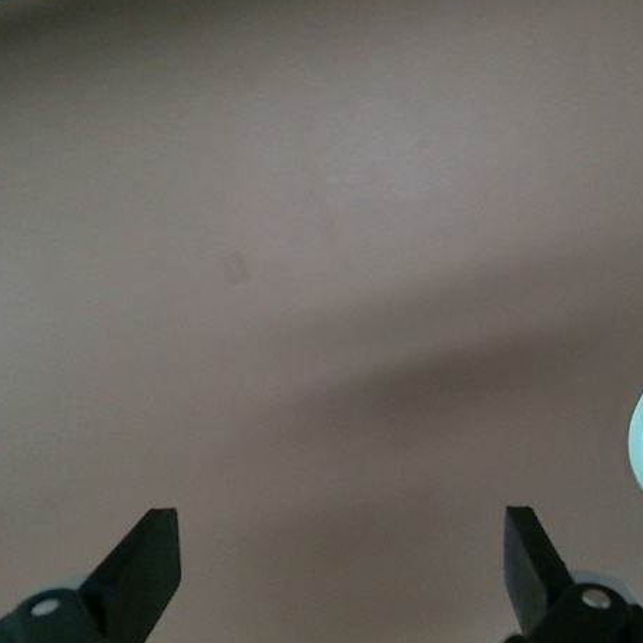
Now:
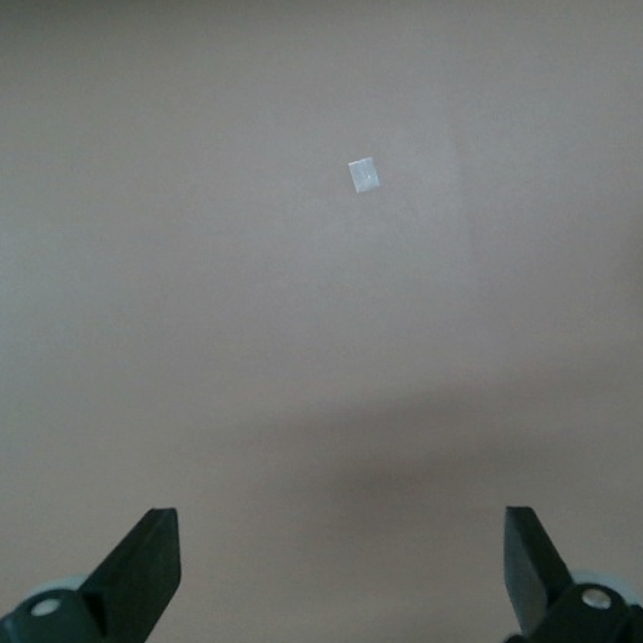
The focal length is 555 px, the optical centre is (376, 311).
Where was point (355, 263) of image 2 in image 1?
[234, 368]
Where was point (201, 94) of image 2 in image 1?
[49, 210]
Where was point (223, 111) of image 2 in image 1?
[74, 226]
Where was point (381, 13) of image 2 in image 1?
[223, 104]
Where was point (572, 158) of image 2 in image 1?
[445, 240]
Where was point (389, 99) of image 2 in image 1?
[245, 196]
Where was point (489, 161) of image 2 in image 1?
[358, 252]
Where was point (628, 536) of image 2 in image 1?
hidden
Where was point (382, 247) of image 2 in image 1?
[259, 350]
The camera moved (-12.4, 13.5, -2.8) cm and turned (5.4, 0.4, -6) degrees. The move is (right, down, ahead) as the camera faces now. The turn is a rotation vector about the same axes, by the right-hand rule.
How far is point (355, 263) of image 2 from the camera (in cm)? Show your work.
In image 1: (234, 368)
Lens distortion: small
Without the rotation = (234, 368) rotated by (-5.4, -0.4, 6) degrees = (220, 406)
Parallax in y = 406 - 263 = 143 px
Pixels from centre = 406 - 311 = 95 px
Depth = (focal length * move down - pixels from centre * move ahead) / parallax = (555 * 13.5 - 95 * (-2.8)) / 143 = (7492.5 - (-266)) / 143 = 7758.5 / 143 = 54.3 cm
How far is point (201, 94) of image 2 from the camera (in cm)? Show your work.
In image 1: (49, 210)
Lens distortion: small
Without the rotation = (49, 210) rotated by (-5.4, -0.4, 6) degrees = (58, 230)
Parallax in x = 58 - 201 = -143 px
Pixels from centre = 58 - 376 = -318 px
Depth = (focal length * move right - pixels from centre * move ahead) / parallax = (555 * (-12.4) - (-318) * (-2.8)) / (-143) = (-6882 - 890.4) / (-143) = -7772.4 / (-143) = 54.4 cm
